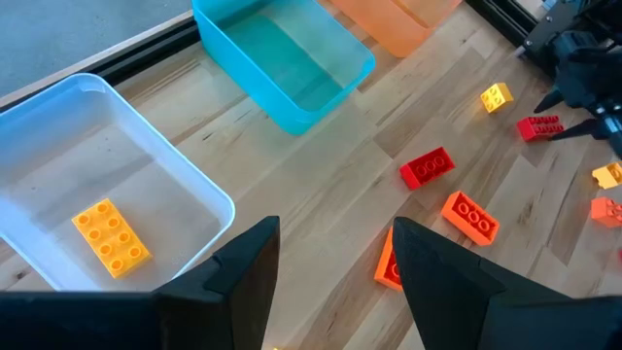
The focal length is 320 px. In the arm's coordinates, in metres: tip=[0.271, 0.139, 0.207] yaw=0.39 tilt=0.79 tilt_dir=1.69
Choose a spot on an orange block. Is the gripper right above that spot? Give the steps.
Orange block: pixel (104, 228)
Going straight down, the gripper lands at: (265, 286)
Error right in the image ≈ -0.145 m
Error up in the image ≈ 0.042 m
Image right, in the arm's axes = (cos(yaw), sin(yaw)) = (cos(0.39), sin(0.39)) = (0.925, 0.380)
Image up, in the arm's axes = (-sin(yaw), cos(yaw)) = (-0.380, 0.925)
Move = error right · image right + error up · image up = -0.145 · (0.925, 0.380) + 0.042 · (-0.380, 0.925) = (-0.150, -0.016) m
New position = tip + move = (0.271, 0.139) + (-0.150, -0.016) = (0.121, 0.123) m
Length of the move = √((-0.150)² + (-0.016)²) = 0.151 m
Lined up (within 0.02 m)? 0.151 ≥ 0.02, so no
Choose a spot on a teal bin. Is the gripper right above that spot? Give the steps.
Teal bin: pixel (296, 61)
Going straight down, the gripper lands at: (265, 286)
Error right in the image ≈ 0.023 m
Error up in the image ≈ 0.283 m
Image right, in the arm's axes = (cos(yaw), sin(yaw)) = (cos(0.39), sin(0.39)) = (0.925, 0.380)
Image up, in the arm's axes = (-sin(yaw), cos(yaw)) = (-0.380, 0.925)
Move = error right · image right + error up · image up = 0.023 · (0.925, 0.380) + 0.283 · (-0.380, 0.925) = (-0.086, 0.271) m
New position = tip + move = (0.271, 0.139) + (-0.086, 0.271) = (0.185, 0.410) m
Length of the move = √((-0.086)² + 0.271²) = 0.284 m
Lined up (within 0.02 m)? 0.284 ≥ 0.02, so no
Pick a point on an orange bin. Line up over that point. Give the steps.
Orange bin: pixel (400, 22)
Going straight down, the gripper lands at: (265, 286)
Error right in the image ≈ 0.155 m
Error up in the image ≈ 0.336 m
Image right, in the arm's axes = (cos(yaw), sin(yaw)) = (cos(0.39), sin(0.39)) = (0.925, 0.380)
Image up, in the arm's axes = (-sin(yaw), cos(yaw)) = (-0.380, 0.925)
Move = error right · image right + error up · image up = 0.155 · (0.925, 0.380) + 0.336 · (-0.380, 0.925) = (0.016, 0.370) m
New position = tip + move = (0.271, 0.139) + (0.016, 0.370) = (0.287, 0.509) m
Length of the move = √(0.016² + 0.370²) = 0.370 m
Lined up before the move (within 0.02 m)? 0.370 ≥ 0.02, so no
